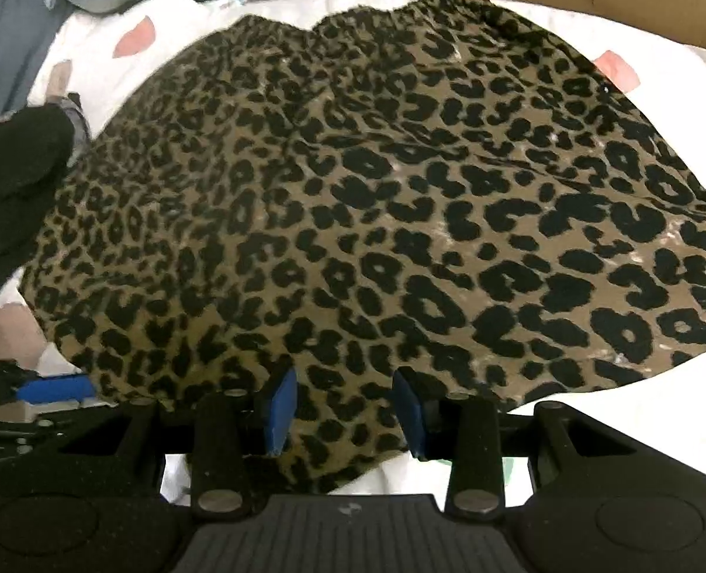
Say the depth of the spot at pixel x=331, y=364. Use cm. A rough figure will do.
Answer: Depth: 23 cm.
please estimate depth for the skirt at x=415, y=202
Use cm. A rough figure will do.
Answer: Looks like 24 cm.
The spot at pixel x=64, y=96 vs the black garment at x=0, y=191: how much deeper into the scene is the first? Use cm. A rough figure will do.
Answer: Roughly 12 cm.
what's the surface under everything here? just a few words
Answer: a white patterned cloth
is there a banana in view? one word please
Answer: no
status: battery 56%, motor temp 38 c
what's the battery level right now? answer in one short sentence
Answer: the battery is at 56%.
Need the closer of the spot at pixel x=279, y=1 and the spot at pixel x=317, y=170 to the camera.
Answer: The spot at pixel x=317, y=170 is nearer.
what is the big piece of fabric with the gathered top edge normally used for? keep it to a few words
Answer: wearing as clothing
